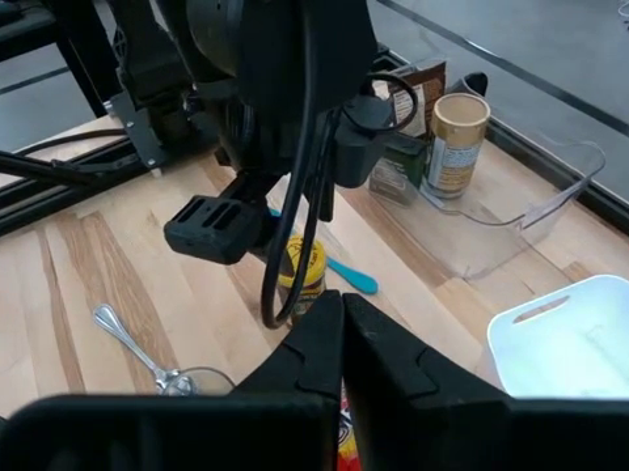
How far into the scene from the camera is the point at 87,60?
2.752ft

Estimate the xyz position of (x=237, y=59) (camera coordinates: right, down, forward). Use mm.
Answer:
(-29, -66, 159)

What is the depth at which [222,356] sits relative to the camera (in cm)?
42.6

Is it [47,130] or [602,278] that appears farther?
[47,130]

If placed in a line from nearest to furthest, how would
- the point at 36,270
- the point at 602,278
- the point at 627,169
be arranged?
the point at 602,278 < the point at 36,270 < the point at 627,169

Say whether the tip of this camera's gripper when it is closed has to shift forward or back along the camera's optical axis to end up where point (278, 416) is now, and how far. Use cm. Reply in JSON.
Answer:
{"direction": "back", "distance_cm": 7.5}

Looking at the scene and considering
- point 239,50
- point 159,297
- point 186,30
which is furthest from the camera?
point 159,297

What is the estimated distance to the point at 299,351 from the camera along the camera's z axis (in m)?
0.071

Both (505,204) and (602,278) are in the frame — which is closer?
(602,278)

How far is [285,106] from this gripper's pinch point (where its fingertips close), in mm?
101

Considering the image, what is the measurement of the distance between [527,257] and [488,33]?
8.456 ft

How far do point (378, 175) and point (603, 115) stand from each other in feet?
6.719

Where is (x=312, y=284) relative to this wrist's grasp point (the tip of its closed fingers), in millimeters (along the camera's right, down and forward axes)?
(-10, 23, 252)

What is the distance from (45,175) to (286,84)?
1.604 feet

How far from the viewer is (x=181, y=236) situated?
240 millimetres

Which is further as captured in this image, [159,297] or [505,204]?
[505,204]

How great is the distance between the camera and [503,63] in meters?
2.371

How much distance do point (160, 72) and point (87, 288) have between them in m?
0.272

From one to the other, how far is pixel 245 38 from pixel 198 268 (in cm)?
37.6

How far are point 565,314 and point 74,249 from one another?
552mm

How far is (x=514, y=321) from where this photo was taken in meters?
0.361

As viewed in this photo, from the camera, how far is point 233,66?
16.4 centimetres

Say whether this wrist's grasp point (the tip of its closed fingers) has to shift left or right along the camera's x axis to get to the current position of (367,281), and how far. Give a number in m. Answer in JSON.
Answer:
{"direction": "right", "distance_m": 0.050}

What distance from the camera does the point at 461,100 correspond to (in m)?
0.471

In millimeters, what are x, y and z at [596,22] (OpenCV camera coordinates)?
(1677, -1265, 2559)

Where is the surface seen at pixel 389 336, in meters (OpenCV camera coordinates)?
(0.014, 0.018, 0.078)

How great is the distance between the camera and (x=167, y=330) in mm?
448
